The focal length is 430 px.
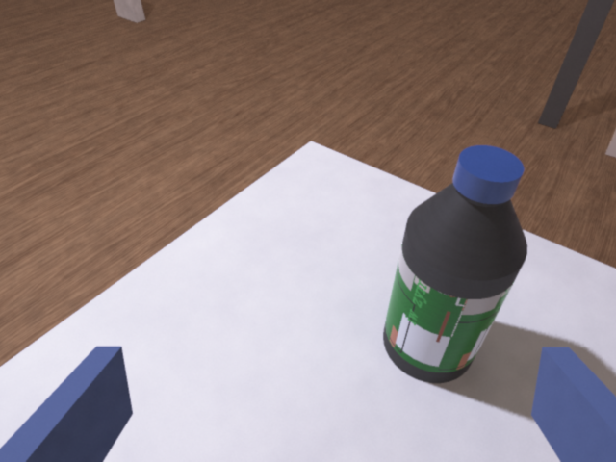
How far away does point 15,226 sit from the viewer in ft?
4.343

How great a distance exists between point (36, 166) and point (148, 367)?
153.0 cm

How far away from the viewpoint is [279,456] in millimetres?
256

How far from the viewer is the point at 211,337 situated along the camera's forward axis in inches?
12.40

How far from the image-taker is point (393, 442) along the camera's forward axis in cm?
26.1

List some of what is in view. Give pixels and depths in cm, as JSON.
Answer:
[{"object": "bottle", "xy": [455, 268], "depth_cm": 21.3}]

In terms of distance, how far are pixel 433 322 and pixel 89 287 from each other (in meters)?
1.120

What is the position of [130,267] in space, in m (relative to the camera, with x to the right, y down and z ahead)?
(-0.485, 0.099, 1.207)

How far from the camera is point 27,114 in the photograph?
179.7 centimetres

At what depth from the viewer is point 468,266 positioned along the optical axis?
21.1 cm

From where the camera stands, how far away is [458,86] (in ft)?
6.562

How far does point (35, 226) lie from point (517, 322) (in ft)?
4.583

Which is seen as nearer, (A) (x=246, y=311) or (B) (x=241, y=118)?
(A) (x=246, y=311)

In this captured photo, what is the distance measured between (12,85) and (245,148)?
3.899ft

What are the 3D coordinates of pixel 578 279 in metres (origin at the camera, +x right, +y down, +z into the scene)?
(0.226, 0.040, 0.350)

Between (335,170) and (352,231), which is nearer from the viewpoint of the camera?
(352,231)

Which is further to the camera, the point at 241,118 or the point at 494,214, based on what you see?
the point at 241,118

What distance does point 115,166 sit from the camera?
1.539 m
